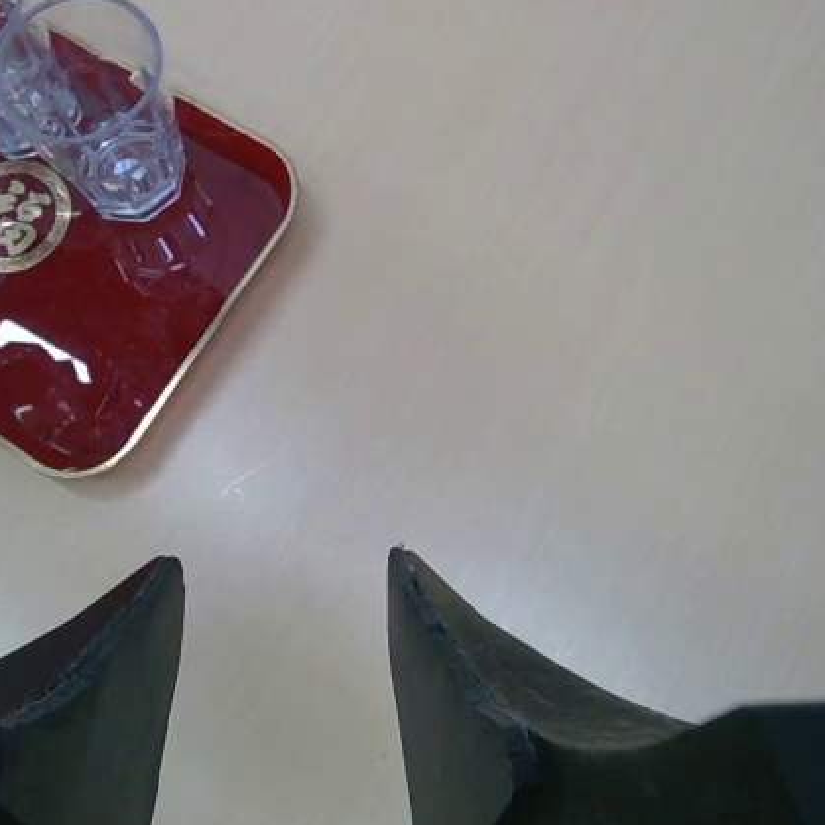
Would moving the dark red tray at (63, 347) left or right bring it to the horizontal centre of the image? right
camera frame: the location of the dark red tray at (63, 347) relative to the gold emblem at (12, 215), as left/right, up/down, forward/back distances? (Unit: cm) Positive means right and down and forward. 2.8, 6.2, -1.5
